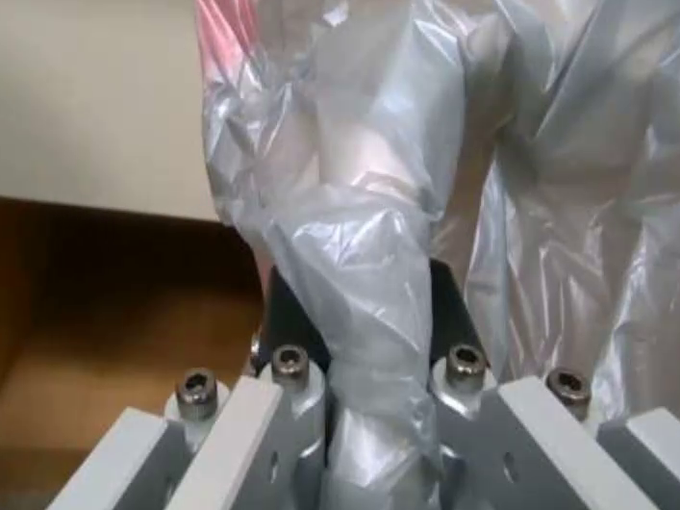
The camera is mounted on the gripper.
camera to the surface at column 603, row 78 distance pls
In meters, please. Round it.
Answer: 0.13 meters
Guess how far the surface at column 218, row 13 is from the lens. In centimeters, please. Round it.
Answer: 14 centimeters
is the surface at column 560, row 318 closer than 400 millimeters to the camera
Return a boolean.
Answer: true
